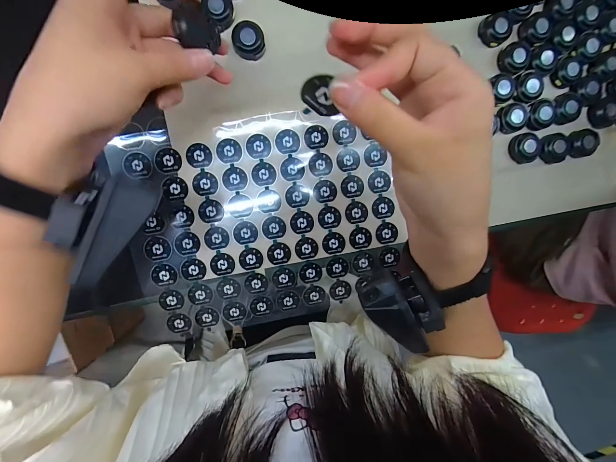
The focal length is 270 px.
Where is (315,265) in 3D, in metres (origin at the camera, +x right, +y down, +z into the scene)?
(0.008, 0.036, 0.290)

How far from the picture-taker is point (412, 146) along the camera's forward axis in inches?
5.02

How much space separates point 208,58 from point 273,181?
123 millimetres

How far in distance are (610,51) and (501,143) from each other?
15.1cm

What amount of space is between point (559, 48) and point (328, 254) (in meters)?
0.321

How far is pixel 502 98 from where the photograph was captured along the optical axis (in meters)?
0.279

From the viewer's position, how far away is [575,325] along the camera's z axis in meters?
0.654

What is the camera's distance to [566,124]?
298mm

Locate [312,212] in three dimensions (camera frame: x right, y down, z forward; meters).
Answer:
(0.005, -0.019, 0.283)

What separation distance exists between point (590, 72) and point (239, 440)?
47.4 centimetres

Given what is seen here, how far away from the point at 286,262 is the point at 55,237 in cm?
18.1

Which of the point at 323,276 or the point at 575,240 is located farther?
the point at 575,240

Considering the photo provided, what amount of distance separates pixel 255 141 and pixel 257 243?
4.02 inches

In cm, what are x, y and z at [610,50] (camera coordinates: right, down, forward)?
(32.4, -19.3, 29.3)

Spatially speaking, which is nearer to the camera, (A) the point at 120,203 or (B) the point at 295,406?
(A) the point at 120,203

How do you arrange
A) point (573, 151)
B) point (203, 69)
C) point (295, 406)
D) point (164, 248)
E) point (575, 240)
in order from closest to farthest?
point (203, 69) → point (295, 406) → point (164, 248) → point (573, 151) → point (575, 240)

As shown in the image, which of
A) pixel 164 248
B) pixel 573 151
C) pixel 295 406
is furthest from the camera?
pixel 573 151

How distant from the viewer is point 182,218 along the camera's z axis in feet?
0.888

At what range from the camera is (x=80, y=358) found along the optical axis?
691 mm

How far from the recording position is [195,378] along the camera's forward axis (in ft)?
0.844

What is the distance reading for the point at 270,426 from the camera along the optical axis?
0.569 feet

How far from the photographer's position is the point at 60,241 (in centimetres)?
15.1
